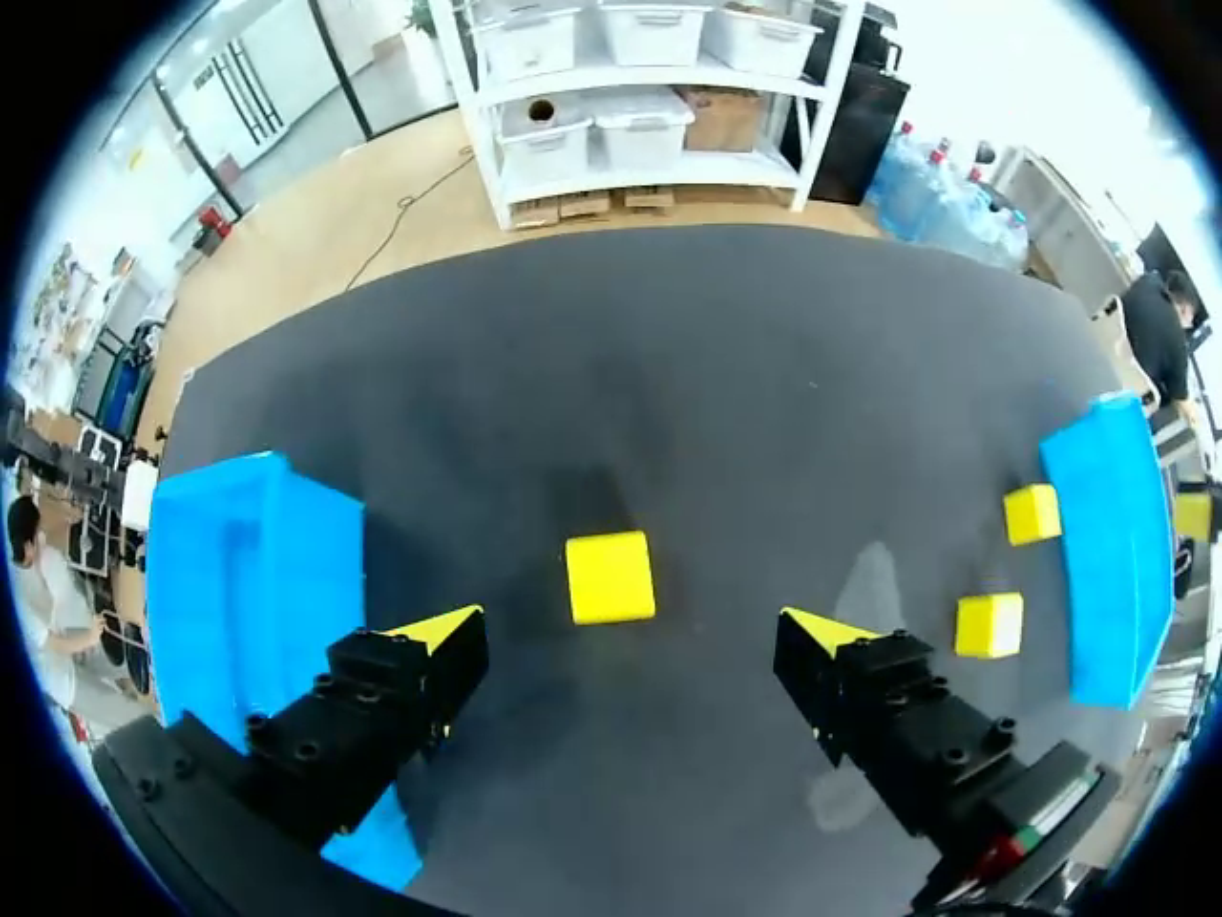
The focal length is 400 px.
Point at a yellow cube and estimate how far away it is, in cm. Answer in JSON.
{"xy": [608, 564], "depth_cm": 14.1}
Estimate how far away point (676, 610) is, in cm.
16.5
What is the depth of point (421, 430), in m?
0.19
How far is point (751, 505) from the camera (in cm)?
17.9
